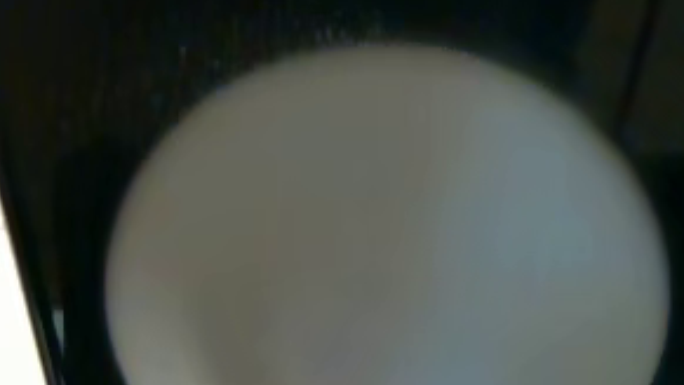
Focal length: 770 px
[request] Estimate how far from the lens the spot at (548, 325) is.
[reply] Around 0.077 metres
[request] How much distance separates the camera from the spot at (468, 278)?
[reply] Around 0.076 metres
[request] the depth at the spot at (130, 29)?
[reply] Around 0.071 metres
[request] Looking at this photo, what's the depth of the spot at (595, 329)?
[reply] Around 0.077 metres
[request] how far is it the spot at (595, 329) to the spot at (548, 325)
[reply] Around 0.005 metres
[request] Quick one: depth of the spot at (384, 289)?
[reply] Around 0.077 metres
